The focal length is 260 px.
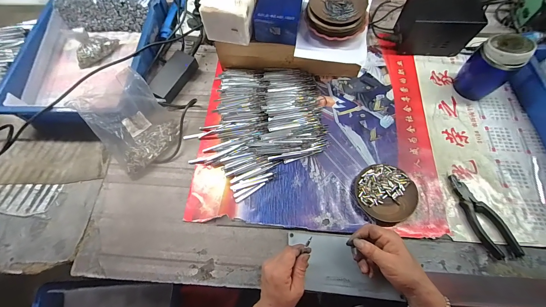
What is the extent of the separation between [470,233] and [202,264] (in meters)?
0.494

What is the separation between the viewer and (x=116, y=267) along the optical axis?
0.469 metres

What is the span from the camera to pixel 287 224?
49.7 cm

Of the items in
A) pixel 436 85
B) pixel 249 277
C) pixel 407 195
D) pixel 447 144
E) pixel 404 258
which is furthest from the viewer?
pixel 436 85

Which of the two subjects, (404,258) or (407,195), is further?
(407,195)

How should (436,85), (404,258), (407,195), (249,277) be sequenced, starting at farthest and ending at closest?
(436,85), (407,195), (249,277), (404,258)

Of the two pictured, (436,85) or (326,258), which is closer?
(326,258)

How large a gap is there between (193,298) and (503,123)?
86.9 cm

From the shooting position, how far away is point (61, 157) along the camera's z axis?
0.568 m

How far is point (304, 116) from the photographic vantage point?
1.903 feet

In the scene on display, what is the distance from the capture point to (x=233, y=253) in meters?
0.480

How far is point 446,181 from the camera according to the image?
529mm

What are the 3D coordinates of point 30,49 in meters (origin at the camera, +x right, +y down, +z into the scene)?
(-0.572, -0.244, 0.617)

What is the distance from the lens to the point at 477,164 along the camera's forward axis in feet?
1.796

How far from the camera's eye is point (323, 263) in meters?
0.463

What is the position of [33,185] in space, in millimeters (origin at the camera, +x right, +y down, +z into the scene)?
(-495, 66, 541)

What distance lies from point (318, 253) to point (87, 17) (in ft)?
2.653

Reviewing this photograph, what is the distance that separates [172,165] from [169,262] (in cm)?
19.2

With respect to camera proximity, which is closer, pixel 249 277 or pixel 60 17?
pixel 249 277

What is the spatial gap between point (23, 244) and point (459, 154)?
34.71 inches

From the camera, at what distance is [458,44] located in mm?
632

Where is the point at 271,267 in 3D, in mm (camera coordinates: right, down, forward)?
(-2, 176, 405)

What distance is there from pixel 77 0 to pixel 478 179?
1011mm
